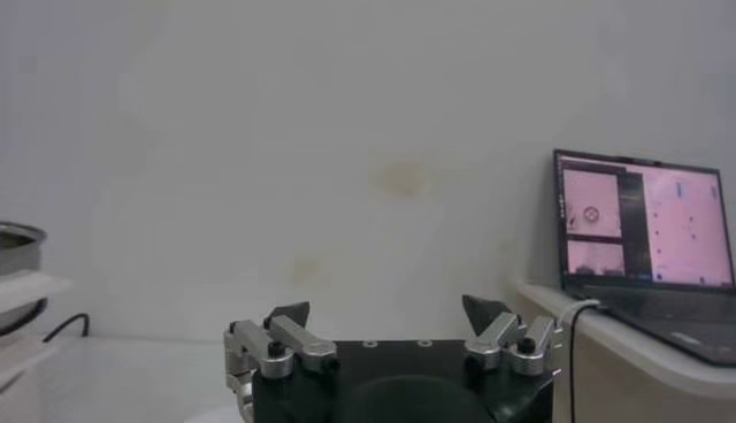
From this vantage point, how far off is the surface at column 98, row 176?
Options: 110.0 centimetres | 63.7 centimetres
63.7 centimetres

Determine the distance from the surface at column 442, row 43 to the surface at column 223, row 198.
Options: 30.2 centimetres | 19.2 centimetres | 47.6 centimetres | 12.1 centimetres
47.6 centimetres

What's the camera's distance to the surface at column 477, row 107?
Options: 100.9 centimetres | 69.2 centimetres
69.2 centimetres

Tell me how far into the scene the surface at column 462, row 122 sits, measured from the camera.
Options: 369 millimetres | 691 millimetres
691 millimetres

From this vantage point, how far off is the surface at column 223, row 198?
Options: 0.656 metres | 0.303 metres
0.656 metres

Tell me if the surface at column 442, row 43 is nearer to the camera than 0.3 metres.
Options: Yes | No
No

